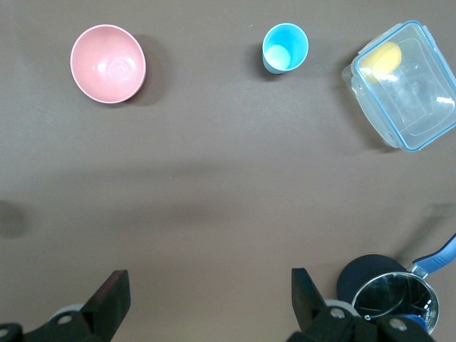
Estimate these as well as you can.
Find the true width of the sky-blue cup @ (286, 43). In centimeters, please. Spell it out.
Eight centimetres
